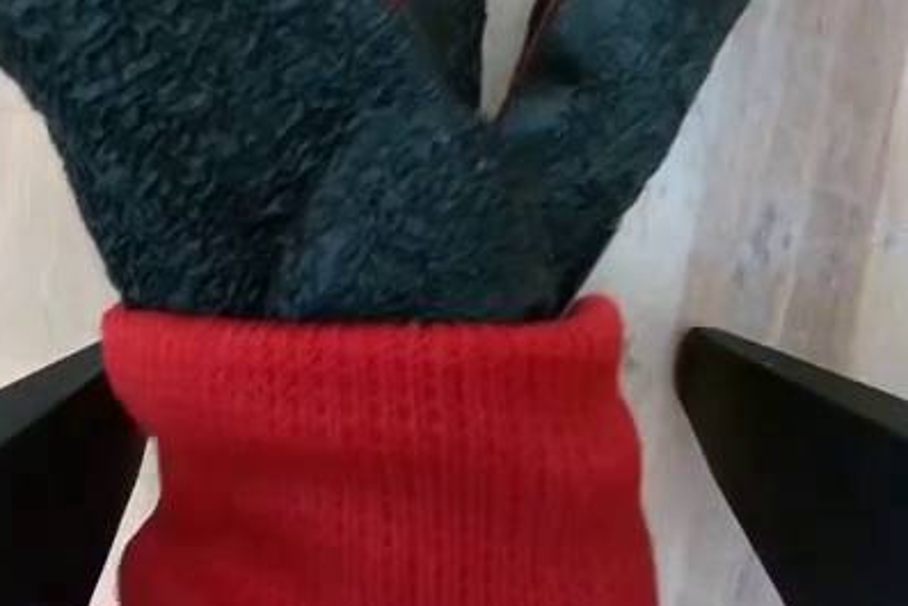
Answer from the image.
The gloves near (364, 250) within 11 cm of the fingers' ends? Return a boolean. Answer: True
